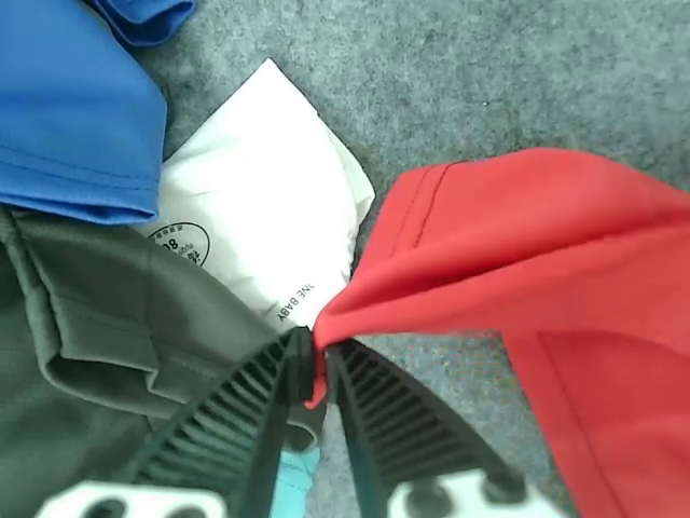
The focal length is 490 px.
In this image, the depth of the olive shirt at pixel <87, 357> is roughly 13.2 cm.
Along the camera's viewing axis, the blue shirt at pixel <65, 108> is 14.3 cm out.
Between the spot at <122, 232> and the white shirt at pixel <260, 216>, the one that lies farther from the camera is the white shirt at pixel <260, 216>.
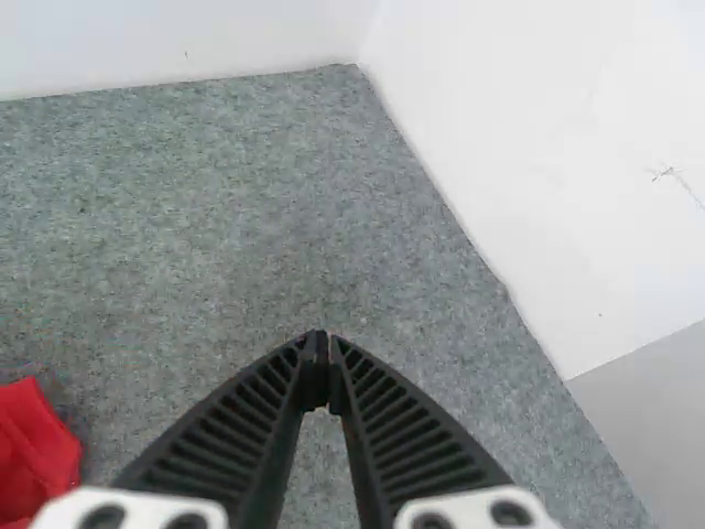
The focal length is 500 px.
In this image, the depth of the white wall at pixel <529, 132> is roughly 42.6 cm.
Along the camera's viewing axis, the spot at <115, 324> is 34.6 cm out.
Between the spot at <36, 481> and the spot at <268, 271>, the one that lies farther from the camera is the spot at <268, 271>.
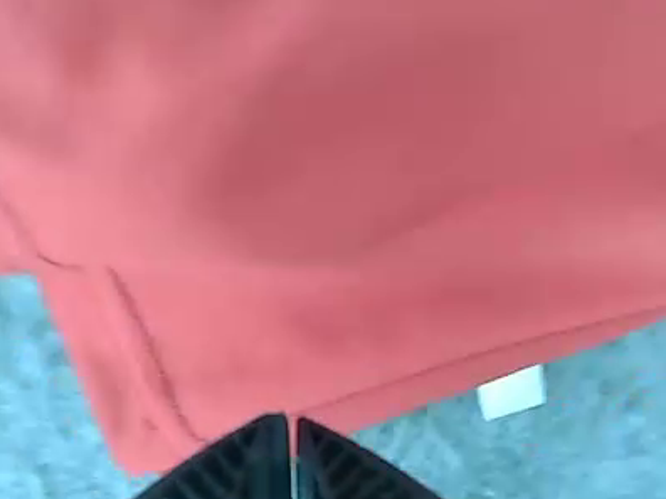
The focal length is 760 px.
In this image, the depth of the red shirt at pixel <350, 158> is roughly 17.3 cm.
Along the camera's viewing axis, the spot at <367, 498> is 10.5 cm out.
